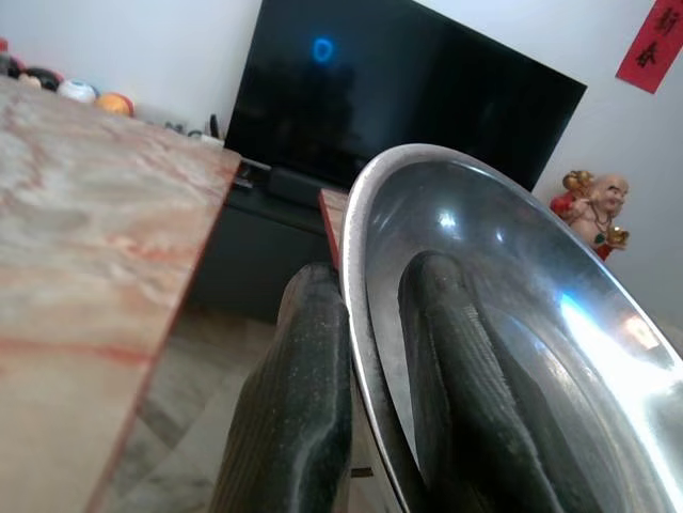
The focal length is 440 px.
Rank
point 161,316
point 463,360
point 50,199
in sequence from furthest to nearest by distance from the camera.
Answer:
point 50,199
point 161,316
point 463,360

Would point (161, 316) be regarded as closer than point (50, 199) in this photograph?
Yes

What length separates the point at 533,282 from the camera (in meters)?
0.199

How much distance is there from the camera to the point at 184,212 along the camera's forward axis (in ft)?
1.744

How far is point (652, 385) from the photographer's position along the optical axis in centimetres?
18.6

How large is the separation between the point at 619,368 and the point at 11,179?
55.3 centimetres

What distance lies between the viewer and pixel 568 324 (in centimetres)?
19.9

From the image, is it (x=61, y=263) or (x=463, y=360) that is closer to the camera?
(x=463, y=360)

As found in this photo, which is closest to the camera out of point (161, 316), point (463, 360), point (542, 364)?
point (463, 360)

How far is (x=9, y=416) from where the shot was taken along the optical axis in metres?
0.219

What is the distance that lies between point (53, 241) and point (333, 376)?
0.400 meters

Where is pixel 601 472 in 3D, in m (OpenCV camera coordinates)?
(0.094, 0.080, 0.160)

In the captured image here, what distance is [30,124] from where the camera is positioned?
617mm

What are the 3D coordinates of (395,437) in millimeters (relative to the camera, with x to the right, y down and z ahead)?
(7, 28, 67)

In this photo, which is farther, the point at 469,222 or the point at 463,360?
the point at 469,222

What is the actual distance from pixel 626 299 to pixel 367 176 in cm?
14.9

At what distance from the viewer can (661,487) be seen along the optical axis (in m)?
0.164

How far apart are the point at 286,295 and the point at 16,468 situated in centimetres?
19.5

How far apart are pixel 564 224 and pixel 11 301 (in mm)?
342

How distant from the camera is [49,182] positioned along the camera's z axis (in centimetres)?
47.3

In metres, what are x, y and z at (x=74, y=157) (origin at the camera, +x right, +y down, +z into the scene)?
(-0.361, -0.133, 0.564)

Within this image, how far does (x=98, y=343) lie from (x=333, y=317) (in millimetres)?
268

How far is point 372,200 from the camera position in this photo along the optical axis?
0.383 ft
